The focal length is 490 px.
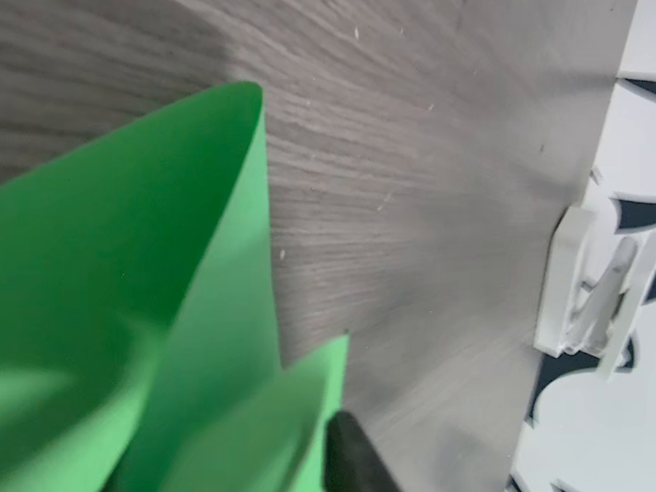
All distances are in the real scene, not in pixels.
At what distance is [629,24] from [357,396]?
0.589 meters

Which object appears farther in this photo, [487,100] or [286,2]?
[487,100]

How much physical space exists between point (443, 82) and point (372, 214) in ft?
0.206

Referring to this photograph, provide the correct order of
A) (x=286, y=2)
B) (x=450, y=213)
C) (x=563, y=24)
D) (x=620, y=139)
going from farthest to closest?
1. (x=620, y=139)
2. (x=563, y=24)
3. (x=450, y=213)
4. (x=286, y=2)

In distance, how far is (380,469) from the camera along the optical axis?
0.281ft

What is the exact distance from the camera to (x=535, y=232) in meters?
0.443

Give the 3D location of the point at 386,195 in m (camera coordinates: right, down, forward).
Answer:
(0.020, -0.018, 0.183)

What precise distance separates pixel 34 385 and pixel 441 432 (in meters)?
0.311

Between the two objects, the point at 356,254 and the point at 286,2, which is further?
the point at 356,254

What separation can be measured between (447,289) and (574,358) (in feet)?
1.690

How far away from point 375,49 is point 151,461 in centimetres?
12.0

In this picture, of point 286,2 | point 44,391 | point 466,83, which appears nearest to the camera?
point 44,391

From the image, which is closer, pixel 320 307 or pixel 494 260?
pixel 320 307

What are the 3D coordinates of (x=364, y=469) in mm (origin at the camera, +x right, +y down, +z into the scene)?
(5, 32, 84)

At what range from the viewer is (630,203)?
2.230ft

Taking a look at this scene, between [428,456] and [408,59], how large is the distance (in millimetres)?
252

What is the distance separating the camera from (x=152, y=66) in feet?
0.273

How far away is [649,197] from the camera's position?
669mm

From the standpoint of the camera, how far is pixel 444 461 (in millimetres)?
380

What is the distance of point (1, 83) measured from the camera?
0.062 metres

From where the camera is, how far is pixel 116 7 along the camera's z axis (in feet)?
0.242

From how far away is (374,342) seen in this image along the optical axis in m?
0.213

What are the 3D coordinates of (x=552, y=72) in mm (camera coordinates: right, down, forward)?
(149, -112, 348)
